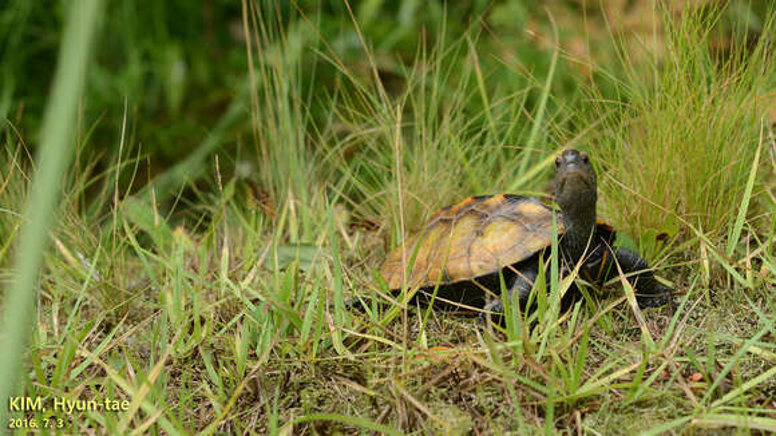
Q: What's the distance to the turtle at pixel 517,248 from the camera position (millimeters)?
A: 628 mm.
